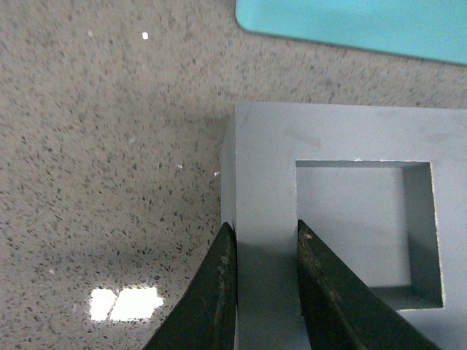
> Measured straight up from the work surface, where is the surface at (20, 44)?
approximately 0.000 m
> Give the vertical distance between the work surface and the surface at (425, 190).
approximately 0.095 m
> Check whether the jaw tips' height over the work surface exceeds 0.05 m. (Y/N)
Y
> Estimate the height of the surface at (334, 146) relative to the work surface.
approximately 0.097 m
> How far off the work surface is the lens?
approximately 0.185 m
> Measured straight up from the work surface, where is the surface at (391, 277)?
approximately 0.084 m
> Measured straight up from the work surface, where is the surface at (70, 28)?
approximately 0.000 m
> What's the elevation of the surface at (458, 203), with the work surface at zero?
approximately 0.098 m
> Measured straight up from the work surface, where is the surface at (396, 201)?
approximately 0.086 m
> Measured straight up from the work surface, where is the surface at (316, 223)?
approximately 0.084 m
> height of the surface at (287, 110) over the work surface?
approximately 0.098 m
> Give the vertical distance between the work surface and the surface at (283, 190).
approximately 0.096 m
